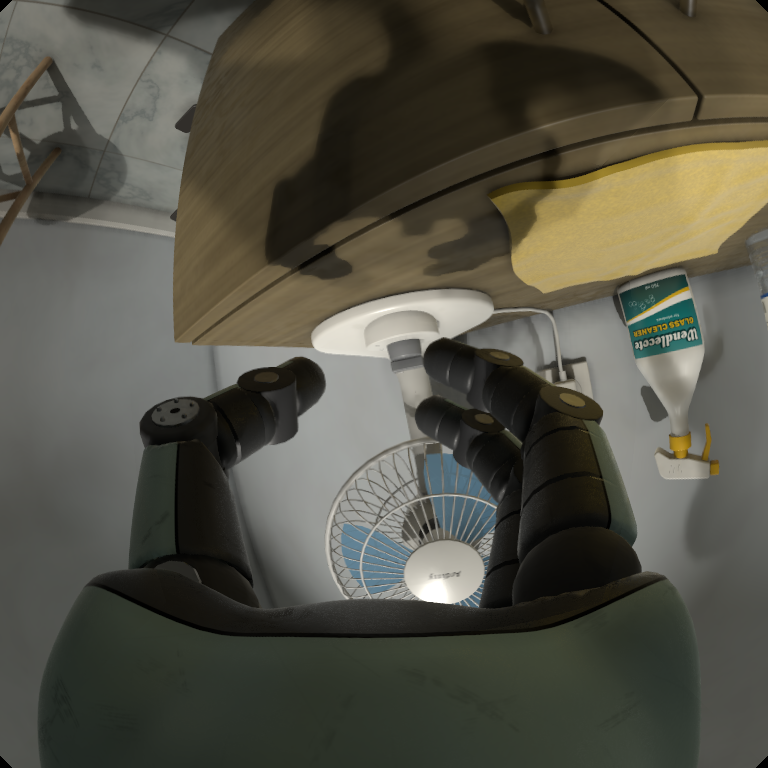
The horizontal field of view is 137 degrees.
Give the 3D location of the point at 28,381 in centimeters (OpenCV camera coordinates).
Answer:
(-93.0, -0.7, 46.9)

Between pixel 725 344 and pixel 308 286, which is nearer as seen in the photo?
pixel 308 286

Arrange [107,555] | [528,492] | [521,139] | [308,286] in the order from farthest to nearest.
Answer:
1. [107,555]
2. [308,286]
3. [521,139]
4. [528,492]

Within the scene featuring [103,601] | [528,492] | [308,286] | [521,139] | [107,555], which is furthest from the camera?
[107,555]

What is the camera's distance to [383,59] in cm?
11.9

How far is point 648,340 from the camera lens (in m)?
0.299

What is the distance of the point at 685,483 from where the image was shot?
0.331 metres

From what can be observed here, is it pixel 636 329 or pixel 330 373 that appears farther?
pixel 330 373

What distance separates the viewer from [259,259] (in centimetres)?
17.6

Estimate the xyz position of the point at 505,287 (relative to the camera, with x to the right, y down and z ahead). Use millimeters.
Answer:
(121, -96, 297)

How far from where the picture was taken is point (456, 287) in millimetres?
276

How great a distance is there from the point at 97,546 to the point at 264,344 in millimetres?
829

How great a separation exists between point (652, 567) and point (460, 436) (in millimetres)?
557

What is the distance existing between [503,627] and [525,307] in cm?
42.5

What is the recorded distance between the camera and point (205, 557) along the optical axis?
5.0cm

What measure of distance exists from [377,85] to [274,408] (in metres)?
0.177

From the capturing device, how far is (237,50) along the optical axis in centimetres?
22.9

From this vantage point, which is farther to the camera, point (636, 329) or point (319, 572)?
point (319, 572)

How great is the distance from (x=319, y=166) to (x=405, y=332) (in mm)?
151

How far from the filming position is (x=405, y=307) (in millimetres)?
263

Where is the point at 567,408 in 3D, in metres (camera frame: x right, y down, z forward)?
(0.055, 0.007, 0.086)

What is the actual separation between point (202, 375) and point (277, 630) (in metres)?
1.109

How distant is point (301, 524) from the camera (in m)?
0.803
